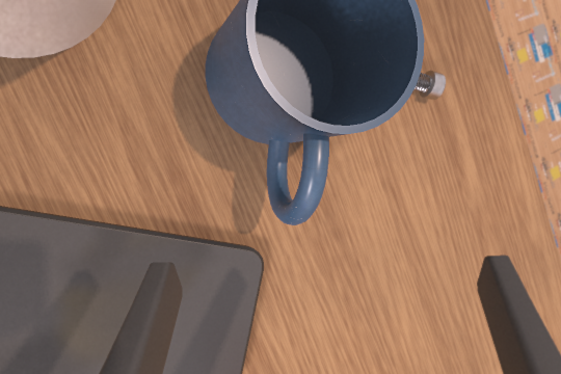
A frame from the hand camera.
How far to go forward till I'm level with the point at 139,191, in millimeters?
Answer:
97 mm.
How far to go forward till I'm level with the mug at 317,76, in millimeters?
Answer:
157 mm.
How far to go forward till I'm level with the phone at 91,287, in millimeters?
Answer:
60 mm.
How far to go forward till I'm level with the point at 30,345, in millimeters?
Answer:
39 mm.
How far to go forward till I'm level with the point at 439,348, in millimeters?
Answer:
87 mm.
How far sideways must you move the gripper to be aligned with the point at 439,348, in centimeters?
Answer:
Right: 7.3 cm.
